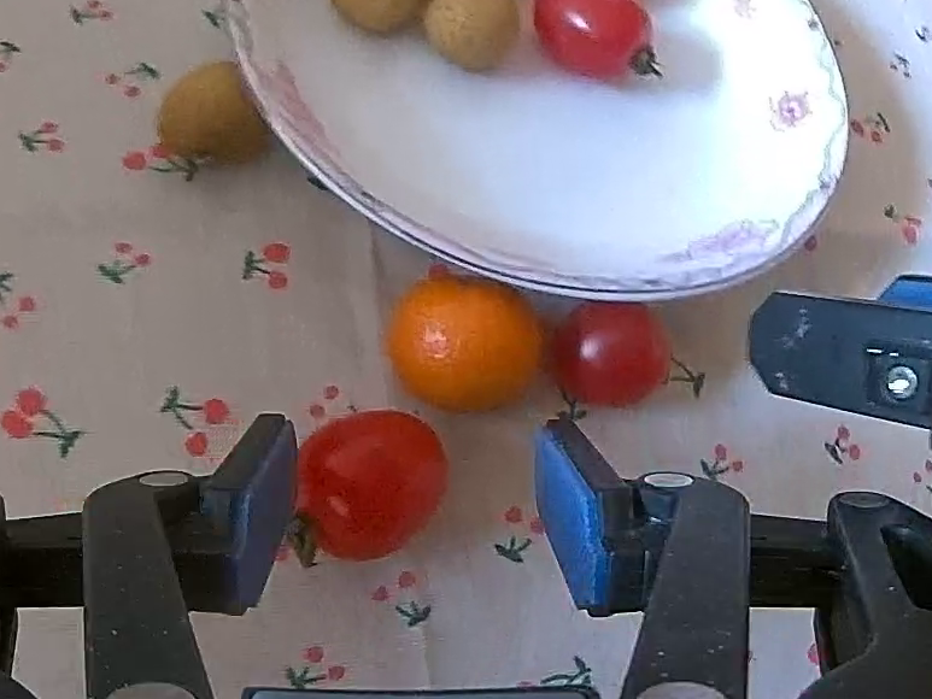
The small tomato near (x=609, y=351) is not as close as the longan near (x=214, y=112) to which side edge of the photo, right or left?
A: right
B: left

B

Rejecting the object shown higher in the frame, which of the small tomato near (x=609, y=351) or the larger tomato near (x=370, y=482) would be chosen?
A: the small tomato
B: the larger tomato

B

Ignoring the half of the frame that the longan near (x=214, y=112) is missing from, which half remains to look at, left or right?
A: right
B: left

B

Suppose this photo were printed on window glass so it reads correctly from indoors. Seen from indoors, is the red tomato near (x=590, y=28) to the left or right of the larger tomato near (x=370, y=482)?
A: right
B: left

A

